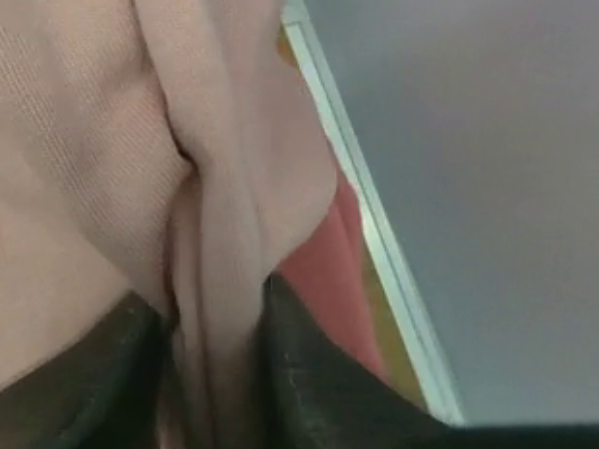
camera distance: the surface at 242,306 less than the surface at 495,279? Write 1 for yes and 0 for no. 1
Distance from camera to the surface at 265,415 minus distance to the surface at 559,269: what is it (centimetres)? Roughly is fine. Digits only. -16
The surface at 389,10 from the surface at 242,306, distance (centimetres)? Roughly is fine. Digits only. 23
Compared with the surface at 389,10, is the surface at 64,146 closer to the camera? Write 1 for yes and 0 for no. 1
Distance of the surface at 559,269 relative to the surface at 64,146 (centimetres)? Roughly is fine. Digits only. 22
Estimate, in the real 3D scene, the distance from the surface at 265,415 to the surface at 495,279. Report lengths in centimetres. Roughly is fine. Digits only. 22
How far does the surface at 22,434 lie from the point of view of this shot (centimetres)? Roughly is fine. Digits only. 7
